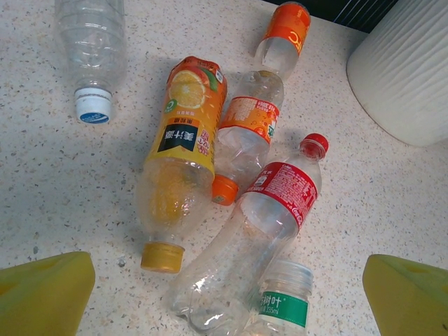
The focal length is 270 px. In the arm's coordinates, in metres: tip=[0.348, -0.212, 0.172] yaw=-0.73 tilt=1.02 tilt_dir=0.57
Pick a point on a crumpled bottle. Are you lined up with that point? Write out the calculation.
Crumpled bottle: at (246, 132)
Going straight down, the gripper lands at: (151, 293)
Offset right in the picture ≈ 0.064 m
Offset up in the picture ≈ 0.143 m
Picture right, in the arm's axes = (cos(yaw), sin(yaw)) = (cos(-0.73), sin(-0.73)) = (0.745, -0.667)
Picture up, in the arm's axes = (-sin(yaw), cos(yaw)) = (0.667, 0.745)
Move = offset right × picture right + offset up × picture up = 0.064 × (0.745, -0.667) + 0.143 × (0.667, 0.745) = (0.143, 0.064) m
Goal = tip + move = (0.348, -0.212) + (0.143, 0.064) = (0.491, -0.148) m
Length of the move = √(0.143² + 0.064²) = 0.157 m
Lined up (within 0.02 m)? 0.157 ≥ 0.02, so no
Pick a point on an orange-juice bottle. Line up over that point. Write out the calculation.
Orange-juice bottle: at (181, 155)
Going straight down, the gripper lands at: (151, 293)
Offset right in the picture ≈ 0.000 m
Offset up in the picture ≈ 0.097 m
Picture right, in the arm's axes = (cos(yaw), sin(yaw)) = (cos(-0.73), sin(-0.73)) = (0.745, -0.667)
Picture up, in the arm's axes = (-sin(yaw), cos(yaw)) = (0.667, 0.745)
Move = offset right × picture right + offset up × picture up = 0.000 × (0.745, -0.667) + 0.097 × (0.667, 0.745) = (0.065, 0.072) m
Goal = tip + move = (0.348, -0.212) + (0.065, 0.072) = (0.413, -0.140) m
Length of the move = √(0.065² + 0.072²) = 0.097 m
Already lined up (within 0.02 m)? 0.097 ≥ 0.02, so no
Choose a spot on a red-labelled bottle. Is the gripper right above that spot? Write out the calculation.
Red-labelled bottle: at (276, 199)
Going straight down, the gripper lands at: (151, 293)
Offset right in the picture ≈ 0.086 m
Offset up in the picture ≈ 0.073 m
Picture right, in the arm's axes = (cos(yaw), sin(yaw)) = (cos(-0.73), sin(-0.73)) = (0.745, -0.667)
Picture up, in the arm's axes = (-sin(yaw), cos(yaw)) = (0.667, 0.745)
Move = offset right × picture right + offset up × picture up = 0.086 × (0.745, -0.667) + 0.073 × (0.667, 0.745) = (0.113, -0.003) m
Goal = tip + move = (0.348, -0.212) + (0.113, -0.003) = (0.461, -0.215) m
Length of the move = √(0.113² + (-0.003)²) = 0.113 m
Lined up (within 0.02 m)? 0.113 ≥ 0.02, so no
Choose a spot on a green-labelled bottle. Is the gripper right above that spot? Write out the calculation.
Green-labelled bottle: at (279, 305)
Going straight down, the gripper lands at: (151, 293)
Offset right in the picture ≈ 0.094 m
Offset up in the picture ≈ -0.007 m
Picture right, in the arm's axes = (cos(yaw), sin(yaw)) = (cos(-0.73), sin(-0.73)) = (0.745, -0.667)
Picture up, in the arm's axes = (-sin(yaw), cos(yaw)) = (0.667, 0.745)
Move = offset right × picture right + offset up × picture up = 0.094 × (0.745, -0.667) + (-0.007) × (0.667, 0.745) = (0.065, -0.068) m
Goal = tip + move = (0.348, -0.212) + (0.065, -0.068) = (0.413, -0.280) m
Length of the move = √(0.065² + (-0.068)²) = 0.094 m
Lined up (within 0.02 m)? 0.094 ≥ 0.02, so no
